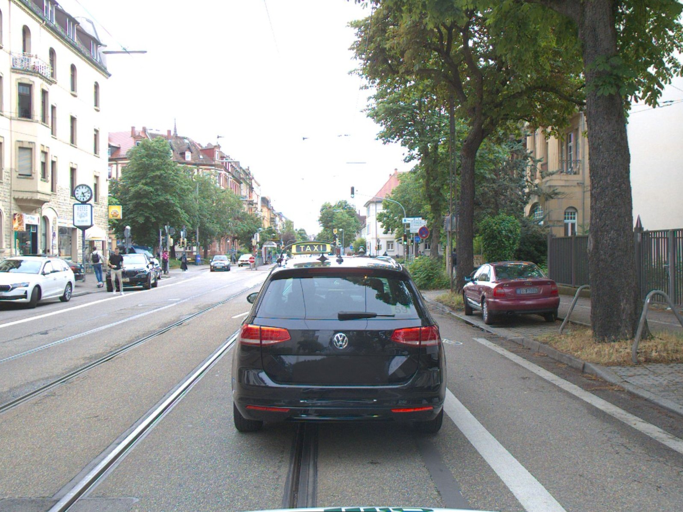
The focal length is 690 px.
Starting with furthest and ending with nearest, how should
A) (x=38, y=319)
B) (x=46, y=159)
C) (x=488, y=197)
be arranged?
(x=46, y=159)
(x=488, y=197)
(x=38, y=319)

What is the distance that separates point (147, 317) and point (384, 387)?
1316cm

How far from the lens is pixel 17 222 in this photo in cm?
3829

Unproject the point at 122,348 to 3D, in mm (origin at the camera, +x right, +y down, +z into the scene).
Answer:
(-3582, 1437, 11274)

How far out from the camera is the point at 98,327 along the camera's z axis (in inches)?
576

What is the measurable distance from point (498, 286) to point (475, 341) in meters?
3.42

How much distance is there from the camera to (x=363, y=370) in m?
4.96

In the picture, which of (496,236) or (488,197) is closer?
(496,236)

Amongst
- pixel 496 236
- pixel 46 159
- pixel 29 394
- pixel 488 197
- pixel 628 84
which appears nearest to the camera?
pixel 29 394

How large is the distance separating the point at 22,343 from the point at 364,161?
150 ft

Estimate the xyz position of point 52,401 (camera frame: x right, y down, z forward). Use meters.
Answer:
(-3.03, 1.45, 7.24)

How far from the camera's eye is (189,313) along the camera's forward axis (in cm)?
1798

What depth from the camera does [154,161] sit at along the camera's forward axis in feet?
237

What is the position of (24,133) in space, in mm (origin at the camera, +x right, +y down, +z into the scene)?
(-17819, -6597, 38785)

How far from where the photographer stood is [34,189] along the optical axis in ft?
128

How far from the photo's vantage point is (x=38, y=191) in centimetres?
3931

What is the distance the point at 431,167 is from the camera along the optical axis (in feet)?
107

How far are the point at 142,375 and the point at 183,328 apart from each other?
566cm

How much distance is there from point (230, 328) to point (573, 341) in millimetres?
6908

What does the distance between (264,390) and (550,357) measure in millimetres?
7137

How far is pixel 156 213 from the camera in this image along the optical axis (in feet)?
239

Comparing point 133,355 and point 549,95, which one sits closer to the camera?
point 133,355

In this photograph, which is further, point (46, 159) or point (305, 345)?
point (46, 159)
